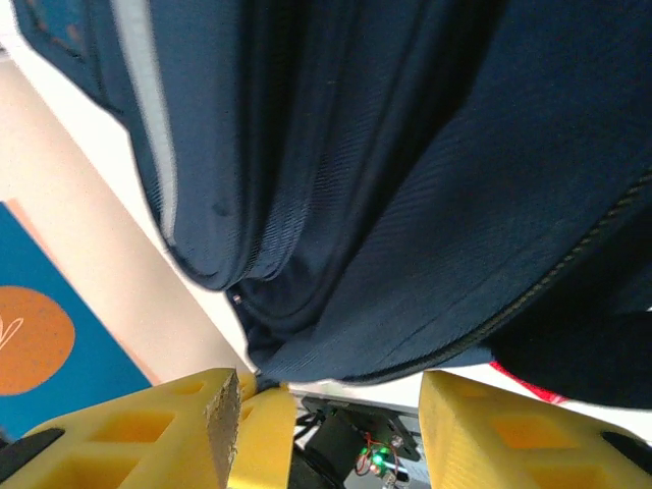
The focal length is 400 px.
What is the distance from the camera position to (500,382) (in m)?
0.29

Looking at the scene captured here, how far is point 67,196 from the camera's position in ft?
2.21

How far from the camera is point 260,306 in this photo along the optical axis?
0.14m

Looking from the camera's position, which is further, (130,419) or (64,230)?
(64,230)

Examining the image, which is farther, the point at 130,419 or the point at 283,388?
the point at 283,388

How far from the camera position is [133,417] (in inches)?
2.78

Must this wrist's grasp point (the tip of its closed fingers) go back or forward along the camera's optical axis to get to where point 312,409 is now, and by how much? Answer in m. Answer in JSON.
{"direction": "forward", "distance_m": 0.477}

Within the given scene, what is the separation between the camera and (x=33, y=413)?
583 mm

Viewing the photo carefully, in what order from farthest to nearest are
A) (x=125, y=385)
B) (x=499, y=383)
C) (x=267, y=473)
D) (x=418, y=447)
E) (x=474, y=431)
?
(x=125, y=385), (x=418, y=447), (x=499, y=383), (x=267, y=473), (x=474, y=431)

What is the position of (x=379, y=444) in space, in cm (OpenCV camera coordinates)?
(6.8, 24.6, 48.9)

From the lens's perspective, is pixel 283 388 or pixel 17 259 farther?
pixel 17 259

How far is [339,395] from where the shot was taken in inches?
20.25

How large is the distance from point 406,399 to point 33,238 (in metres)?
0.62

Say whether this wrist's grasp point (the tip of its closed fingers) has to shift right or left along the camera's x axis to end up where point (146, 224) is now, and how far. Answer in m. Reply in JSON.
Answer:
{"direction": "left", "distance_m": 0.288}

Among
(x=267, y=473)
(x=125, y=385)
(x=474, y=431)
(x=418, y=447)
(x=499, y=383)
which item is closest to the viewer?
(x=474, y=431)

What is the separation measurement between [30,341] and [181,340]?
0.23 m

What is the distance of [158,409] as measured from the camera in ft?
0.23

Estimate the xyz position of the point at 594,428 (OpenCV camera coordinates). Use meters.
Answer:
(0.044, 0.030, 0.064)

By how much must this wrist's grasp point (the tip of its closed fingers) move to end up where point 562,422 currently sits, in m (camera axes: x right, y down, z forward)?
(0.039, -0.004, -0.028)

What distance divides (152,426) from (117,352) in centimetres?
68.2

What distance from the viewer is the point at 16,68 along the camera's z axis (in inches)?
26.62

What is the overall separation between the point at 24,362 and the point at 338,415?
1.560ft

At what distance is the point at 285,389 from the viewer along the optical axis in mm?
162

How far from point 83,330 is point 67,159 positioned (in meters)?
0.29

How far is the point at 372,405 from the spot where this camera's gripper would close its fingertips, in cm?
40.5

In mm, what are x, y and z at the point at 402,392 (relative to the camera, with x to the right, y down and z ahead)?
(78, 146, 394)

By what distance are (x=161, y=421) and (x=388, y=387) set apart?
37.1 centimetres
